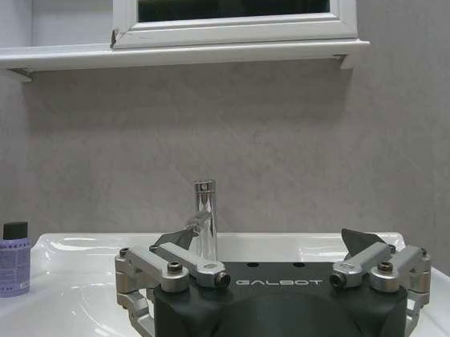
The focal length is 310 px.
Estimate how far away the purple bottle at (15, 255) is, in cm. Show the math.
Real size ≈ 12.2 cm
Edge pixels: (15, 222), (15, 295)
Size in pixels = 295 − 222 = 73 px
Depth = focal length × real size ÷ size in pixels = 310 × 12.2 ÷ 73 = 51.8 cm
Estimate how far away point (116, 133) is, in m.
0.727
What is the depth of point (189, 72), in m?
0.719
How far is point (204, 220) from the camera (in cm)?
56.8
